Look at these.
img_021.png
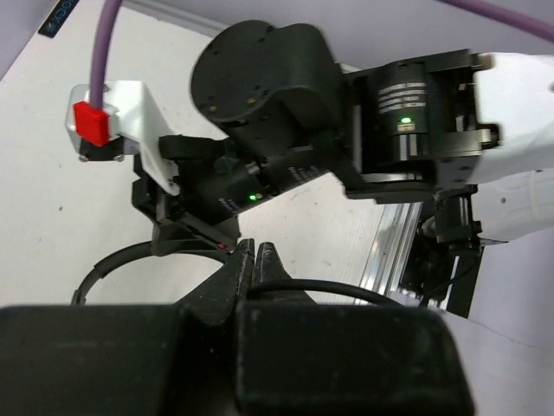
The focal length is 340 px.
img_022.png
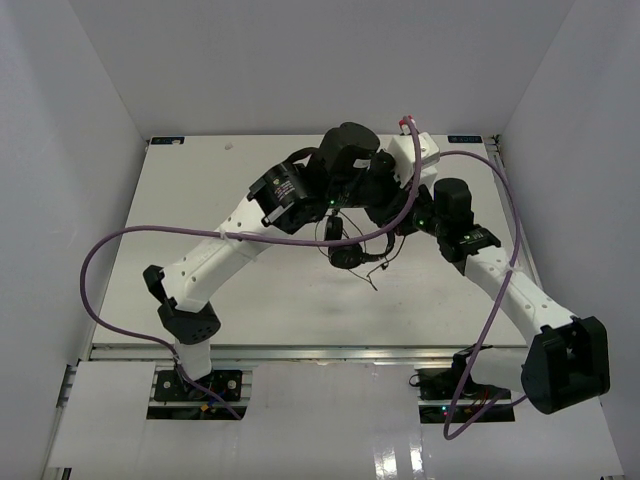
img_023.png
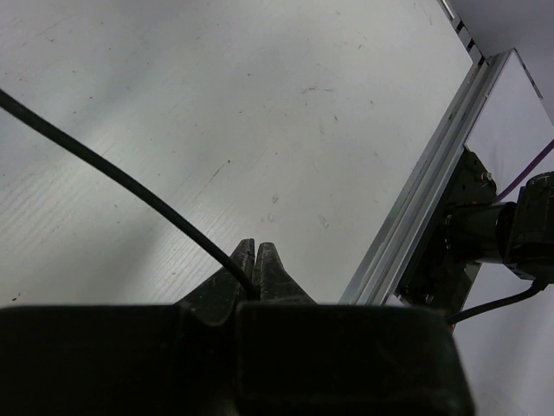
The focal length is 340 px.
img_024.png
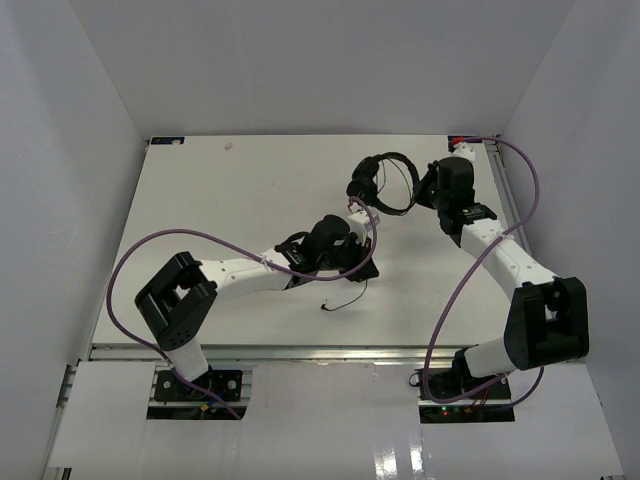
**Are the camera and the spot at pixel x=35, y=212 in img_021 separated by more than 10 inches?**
Yes.

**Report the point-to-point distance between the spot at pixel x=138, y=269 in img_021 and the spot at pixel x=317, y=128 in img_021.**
Best guess: 16.7 inches.

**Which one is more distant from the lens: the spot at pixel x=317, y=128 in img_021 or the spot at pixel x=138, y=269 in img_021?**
the spot at pixel x=138, y=269 in img_021

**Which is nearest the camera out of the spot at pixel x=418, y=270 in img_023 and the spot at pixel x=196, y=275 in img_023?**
The spot at pixel x=196, y=275 in img_023 is closest.

